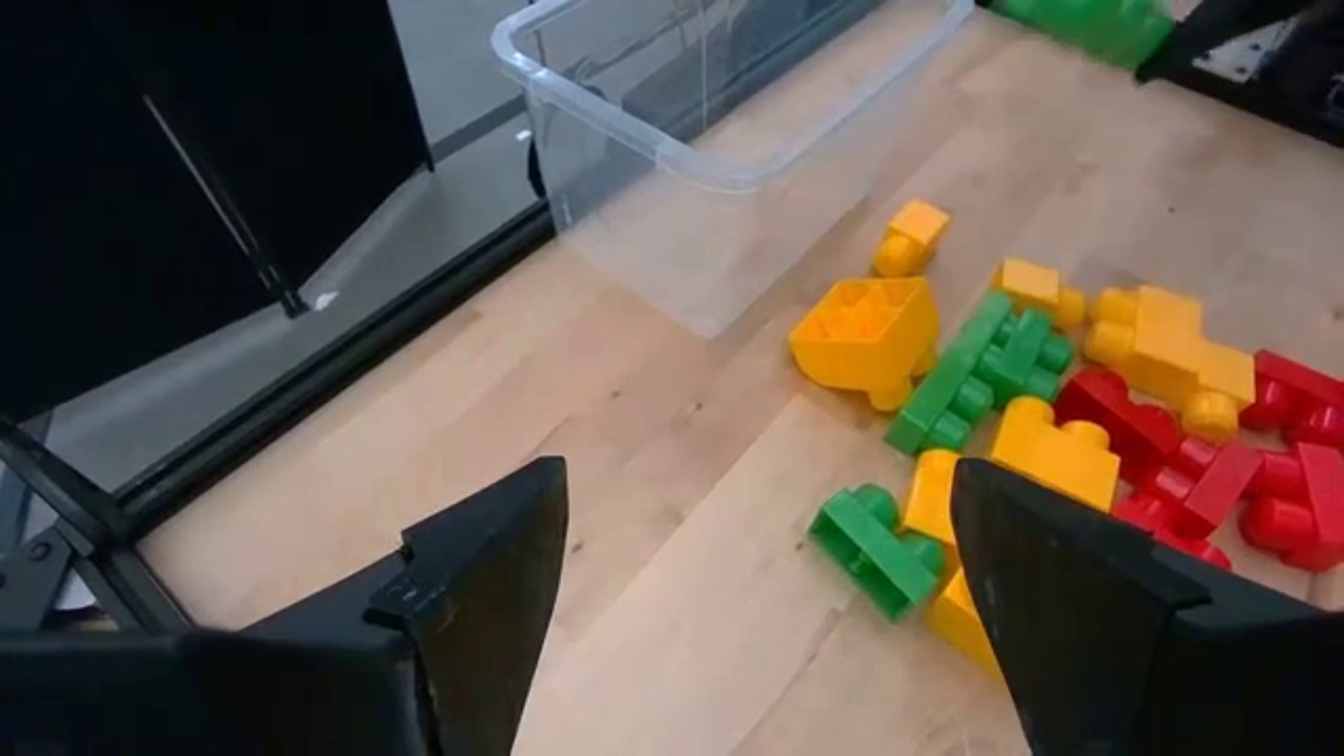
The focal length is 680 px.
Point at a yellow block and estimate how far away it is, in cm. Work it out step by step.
Pixel: (916, 227)
Opposite edges: (887, 231), (932, 252)
Apparent span = √((932 − 887)² + (252 − 231)²) = 50 px
Real span ≈ 3.3 cm
Depth = focal length × real span ÷ apparent span = 680 × 3.3 ÷ 50 = 44.9 cm
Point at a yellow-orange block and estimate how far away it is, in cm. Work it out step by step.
Pixel: (1061, 458)
Opposite edges: (1001, 424), (1115, 475)
Apparent span = √((1115 − 1001)² + (475 − 424)²) = 125 px
Real span ≈ 6.4 cm
Depth = focal length × real span ÷ apparent span = 680 × 6.4 ÷ 125 = 34.8 cm
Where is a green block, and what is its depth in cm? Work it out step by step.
Pixel: (893, 565)
Opposite edges: (832, 496), (927, 595)
Apparent span = √((927 − 832)² + (595 − 496)²) = 137 px
Real span ≈ 6.3 cm
Depth = focal length × real span ÷ apparent span = 680 × 6.3 ÷ 137 = 31.3 cm
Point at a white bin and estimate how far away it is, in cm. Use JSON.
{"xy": [717, 106], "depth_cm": 55.8}
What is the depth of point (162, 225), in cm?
125.0
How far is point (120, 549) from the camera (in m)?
0.335
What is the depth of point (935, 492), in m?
0.350
